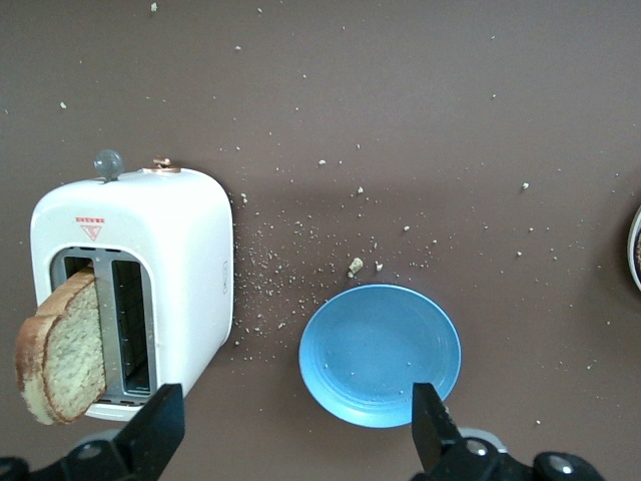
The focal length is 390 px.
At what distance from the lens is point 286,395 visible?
527 mm

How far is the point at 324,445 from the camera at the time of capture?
545mm

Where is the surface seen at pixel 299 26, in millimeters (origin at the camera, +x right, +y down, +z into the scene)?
(-25, -231, 409)

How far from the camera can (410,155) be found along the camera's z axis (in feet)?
1.430

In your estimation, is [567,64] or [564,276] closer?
[567,64]

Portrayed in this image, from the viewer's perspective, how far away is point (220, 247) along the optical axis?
1.388 ft

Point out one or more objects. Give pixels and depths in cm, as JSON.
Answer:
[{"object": "toaster", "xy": [180, 260], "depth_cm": 33.0}, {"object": "blue plate", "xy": [381, 350], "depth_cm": 49.5}]

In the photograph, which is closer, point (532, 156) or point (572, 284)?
point (532, 156)

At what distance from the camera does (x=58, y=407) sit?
0.945ft

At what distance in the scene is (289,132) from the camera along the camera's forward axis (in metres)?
0.438

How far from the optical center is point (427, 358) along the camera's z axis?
0.490 m

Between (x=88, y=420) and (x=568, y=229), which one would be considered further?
(x=88, y=420)

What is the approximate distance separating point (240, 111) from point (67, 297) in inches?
10.11

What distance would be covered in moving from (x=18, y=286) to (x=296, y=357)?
382 mm

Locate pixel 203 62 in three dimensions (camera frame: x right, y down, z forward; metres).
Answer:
(-0.132, -0.200, 0.424)

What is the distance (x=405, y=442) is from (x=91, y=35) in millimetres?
635

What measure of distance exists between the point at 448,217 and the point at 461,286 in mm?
87

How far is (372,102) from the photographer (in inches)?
16.70
